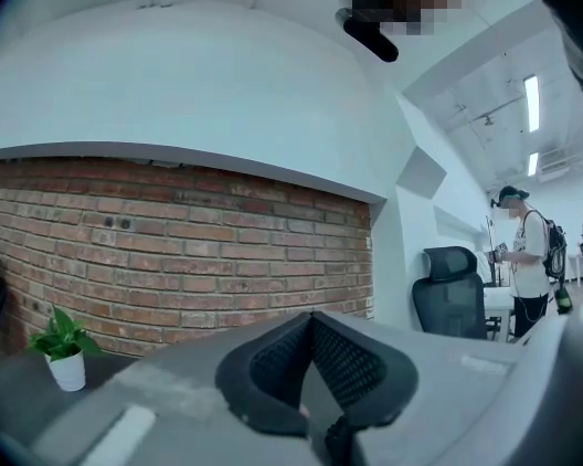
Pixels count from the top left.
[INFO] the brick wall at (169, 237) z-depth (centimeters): 48
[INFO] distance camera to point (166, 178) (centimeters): 50
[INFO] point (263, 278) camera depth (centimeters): 58
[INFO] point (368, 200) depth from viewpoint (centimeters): 75
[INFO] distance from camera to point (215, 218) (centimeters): 55
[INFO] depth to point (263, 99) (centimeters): 55
